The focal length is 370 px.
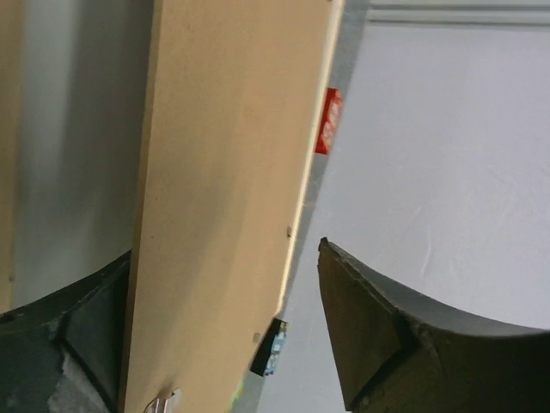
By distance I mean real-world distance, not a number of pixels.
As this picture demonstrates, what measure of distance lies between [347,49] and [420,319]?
1.617 ft

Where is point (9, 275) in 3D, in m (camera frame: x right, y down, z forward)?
(-0.100, 0.026, 0.130)

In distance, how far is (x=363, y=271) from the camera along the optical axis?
0.110m

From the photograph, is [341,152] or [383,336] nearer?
[383,336]

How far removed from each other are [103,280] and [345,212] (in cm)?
50.1

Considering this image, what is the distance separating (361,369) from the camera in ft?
0.331

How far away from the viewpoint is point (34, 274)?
13.9 centimetres

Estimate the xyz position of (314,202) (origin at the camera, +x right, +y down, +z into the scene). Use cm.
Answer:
(5.6, -0.6, 54.7)

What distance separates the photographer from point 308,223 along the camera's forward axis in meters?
0.542

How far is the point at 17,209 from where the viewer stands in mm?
128

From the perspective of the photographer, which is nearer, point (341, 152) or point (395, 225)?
point (395, 225)

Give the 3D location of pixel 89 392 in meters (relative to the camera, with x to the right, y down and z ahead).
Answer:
(-0.043, 0.043, 0.081)

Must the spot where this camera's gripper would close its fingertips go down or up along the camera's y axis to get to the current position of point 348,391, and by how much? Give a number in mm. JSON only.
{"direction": "down", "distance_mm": 38}

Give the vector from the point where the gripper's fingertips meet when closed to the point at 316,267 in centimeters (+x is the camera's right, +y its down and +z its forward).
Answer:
(7.7, 7.4, 42.1)

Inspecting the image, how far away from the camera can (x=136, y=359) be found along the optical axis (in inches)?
4.33

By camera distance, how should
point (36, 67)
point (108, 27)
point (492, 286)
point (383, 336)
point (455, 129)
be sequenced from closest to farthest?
point (383, 336) → point (36, 67) → point (108, 27) → point (492, 286) → point (455, 129)

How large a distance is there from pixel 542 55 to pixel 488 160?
6.23 inches

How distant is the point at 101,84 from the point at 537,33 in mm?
612

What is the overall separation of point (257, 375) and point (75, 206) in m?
0.416

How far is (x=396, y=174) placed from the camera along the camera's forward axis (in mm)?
564

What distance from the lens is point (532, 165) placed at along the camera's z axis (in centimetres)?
51.7

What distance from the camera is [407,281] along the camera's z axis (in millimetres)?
534

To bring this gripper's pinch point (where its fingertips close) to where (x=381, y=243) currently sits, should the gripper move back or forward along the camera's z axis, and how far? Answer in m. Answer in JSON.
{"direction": "forward", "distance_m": 0.404}

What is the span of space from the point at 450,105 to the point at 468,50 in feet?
0.280

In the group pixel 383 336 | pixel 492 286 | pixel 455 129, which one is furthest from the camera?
pixel 455 129

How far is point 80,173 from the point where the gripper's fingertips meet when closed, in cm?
7.3

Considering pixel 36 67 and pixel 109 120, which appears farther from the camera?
pixel 109 120
